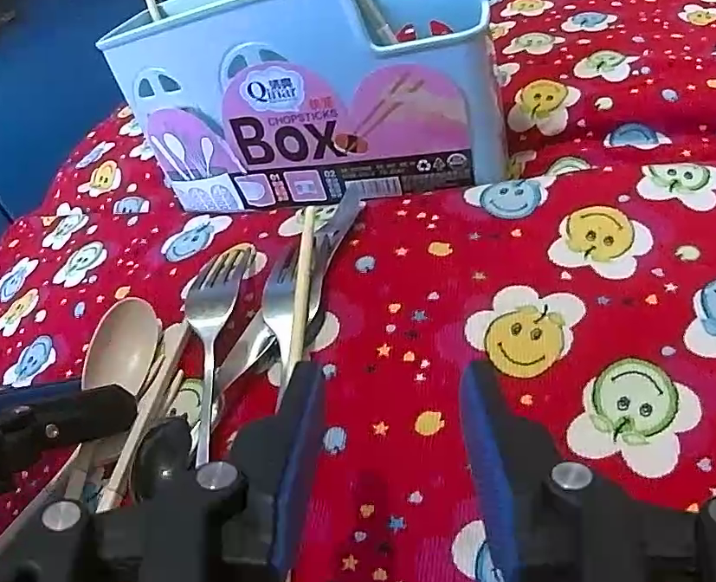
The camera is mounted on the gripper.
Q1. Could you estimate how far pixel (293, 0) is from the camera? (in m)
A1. 0.184 m

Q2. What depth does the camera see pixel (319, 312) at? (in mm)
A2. 203 mm

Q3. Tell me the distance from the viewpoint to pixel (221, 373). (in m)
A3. 0.191 m

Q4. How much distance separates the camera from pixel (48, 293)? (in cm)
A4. 28.3 cm

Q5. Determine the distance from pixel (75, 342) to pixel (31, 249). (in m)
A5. 0.137 m

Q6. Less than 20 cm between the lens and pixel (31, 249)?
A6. nope

